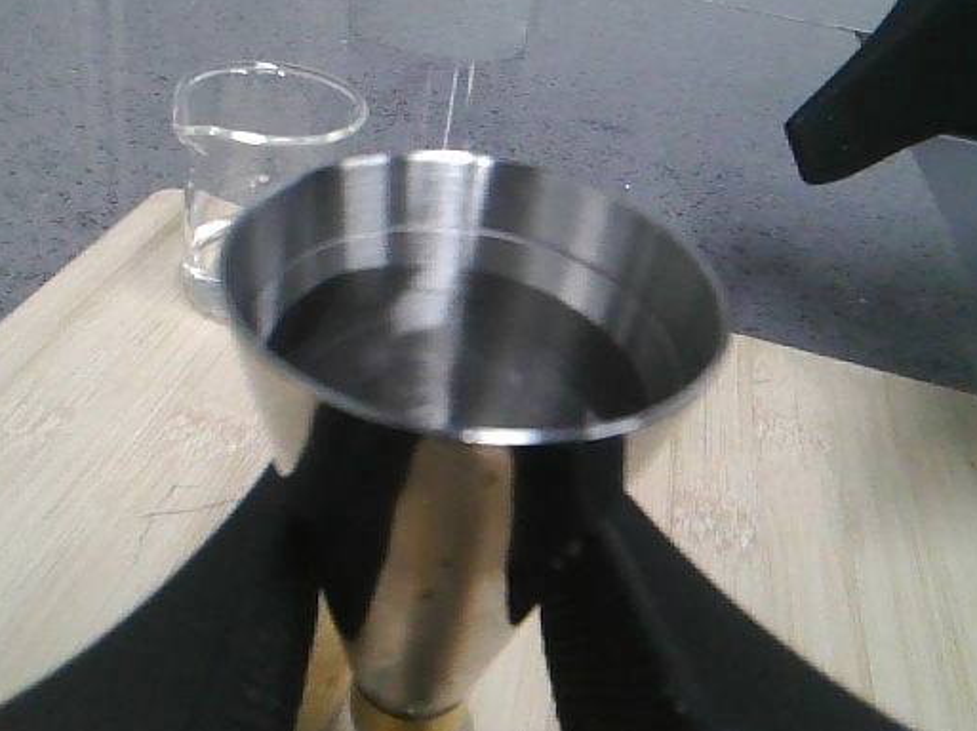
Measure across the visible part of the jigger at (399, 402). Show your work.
Real size ≈ 4.0 cm
Endpoints: (225, 281), (586, 533)
Apparent size = √((586 - 225)² + (533 - 281)²) = 440 px
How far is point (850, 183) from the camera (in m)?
0.45
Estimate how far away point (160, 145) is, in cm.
36.9
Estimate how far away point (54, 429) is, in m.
0.21
